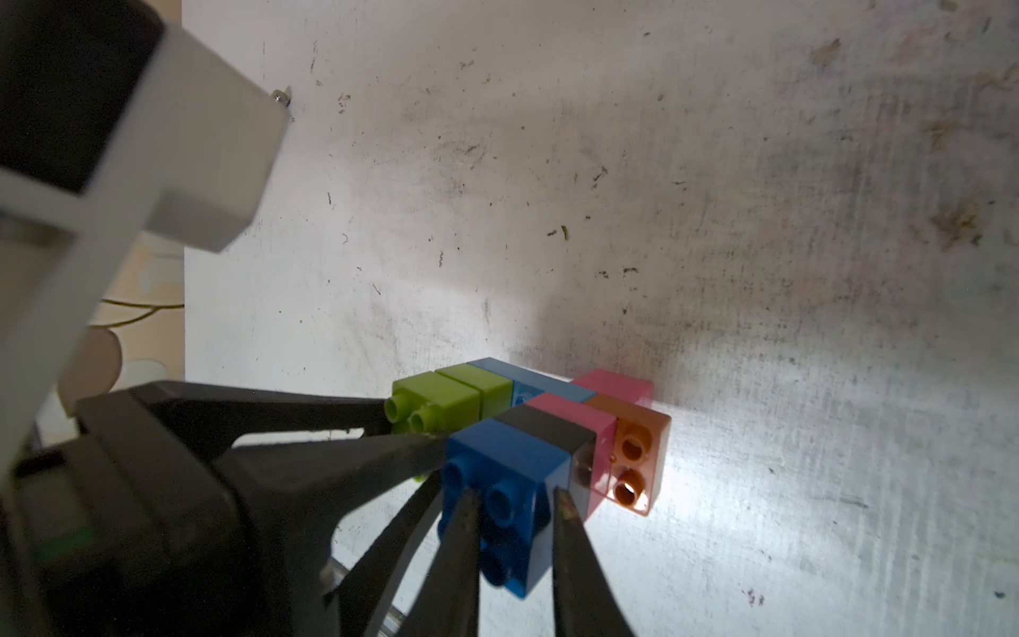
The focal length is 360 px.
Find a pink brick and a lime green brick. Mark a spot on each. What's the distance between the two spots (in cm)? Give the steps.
Pink brick: at (575, 412), depth ≈ 13.4 cm
Lime green brick: at (430, 405), depth ≈ 14.5 cm
Difference across the image ≈ 5.7 cm
Depth difference = 14.5 − 13.4 = 1.1 cm
Distance = √(difference across the image² + depth difference²) = √(5.7² + 1.1²) = 5.8 cm
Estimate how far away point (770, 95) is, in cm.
15.9
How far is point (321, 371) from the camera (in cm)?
33.2
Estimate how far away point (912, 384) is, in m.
0.138
